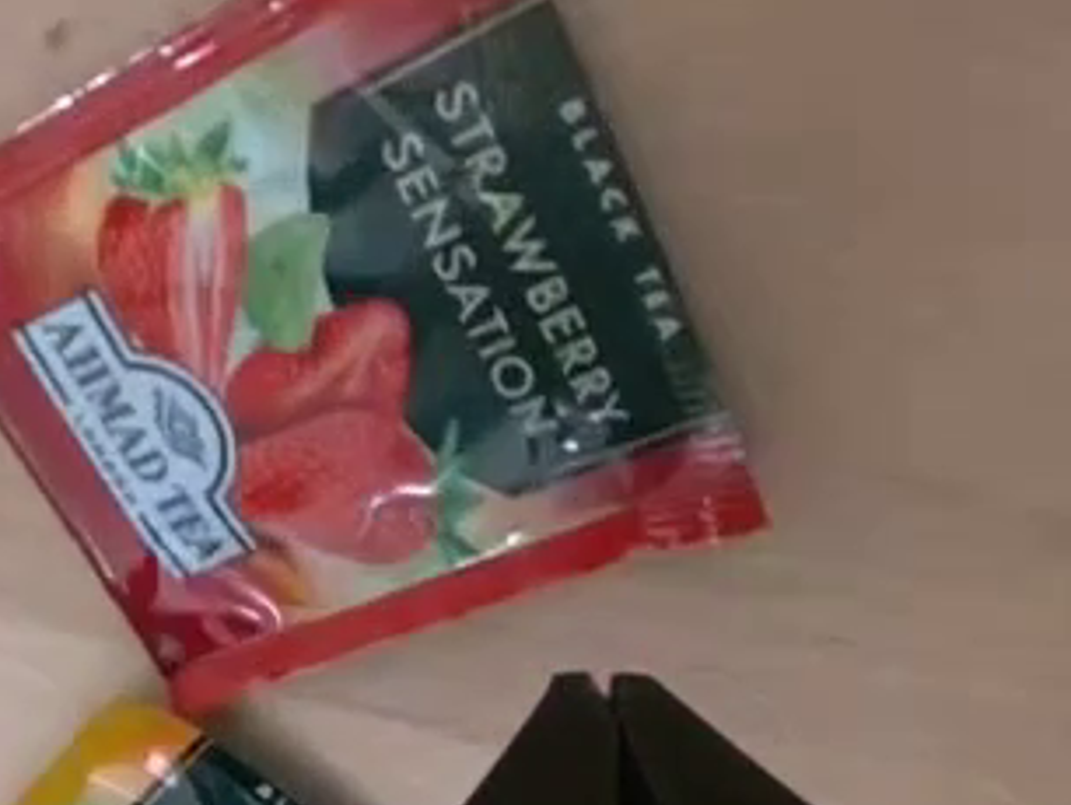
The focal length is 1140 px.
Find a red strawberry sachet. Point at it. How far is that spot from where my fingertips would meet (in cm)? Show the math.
Where the fingertips would meet: at (629, 723), depth ≈ 10.9 cm
Red strawberry sachet: at (292, 285), depth ≈ 11.1 cm
Ahead = object depth − fingertip depth = 11.1 − 10.9 = 0.2 cm
Right of the fingertips ≈ -3.3 cm
Down from the fingertips ≈ -4.2 cm
Straight-line distance = √(ahead² + right² + down²) = √(0.2² + (-3.3)² + (-4.2)²) = 5.3 cm
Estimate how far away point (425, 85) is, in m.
0.102
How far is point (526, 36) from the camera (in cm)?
9.9
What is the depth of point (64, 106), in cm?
11.1
